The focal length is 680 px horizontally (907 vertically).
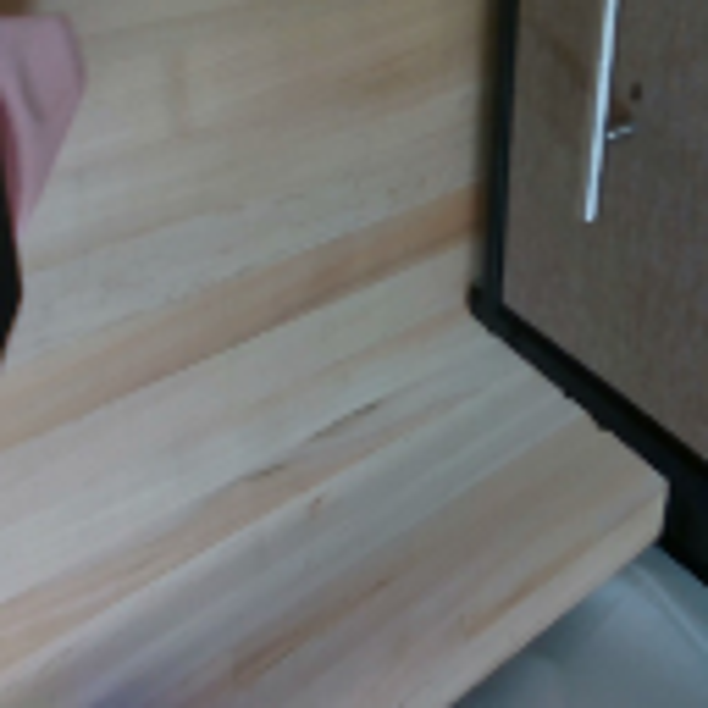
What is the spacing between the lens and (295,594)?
0.540m

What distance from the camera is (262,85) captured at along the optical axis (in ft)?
1.368

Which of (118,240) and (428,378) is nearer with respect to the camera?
(118,240)

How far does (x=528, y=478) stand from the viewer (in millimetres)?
655

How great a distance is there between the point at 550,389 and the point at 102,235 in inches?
16.35

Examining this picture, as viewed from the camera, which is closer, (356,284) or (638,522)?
(356,284)

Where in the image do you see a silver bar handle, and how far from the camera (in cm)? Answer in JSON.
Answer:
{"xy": [600, 113], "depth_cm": 41.0}

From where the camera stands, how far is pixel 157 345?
0.426m

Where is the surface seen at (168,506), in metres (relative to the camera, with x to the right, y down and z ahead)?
(-0.125, 0.077, 0.460)

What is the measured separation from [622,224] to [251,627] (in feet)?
1.124

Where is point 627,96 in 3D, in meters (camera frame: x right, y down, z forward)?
(0.163, -0.114, 0.412)

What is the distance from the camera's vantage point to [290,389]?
486 millimetres

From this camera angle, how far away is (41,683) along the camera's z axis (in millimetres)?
445

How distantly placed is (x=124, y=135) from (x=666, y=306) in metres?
0.329

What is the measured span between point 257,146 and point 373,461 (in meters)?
0.216

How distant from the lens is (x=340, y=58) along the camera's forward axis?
17.27 inches

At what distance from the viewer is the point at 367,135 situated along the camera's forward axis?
464 mm

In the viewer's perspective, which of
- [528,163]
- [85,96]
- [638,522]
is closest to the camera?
[85,96]
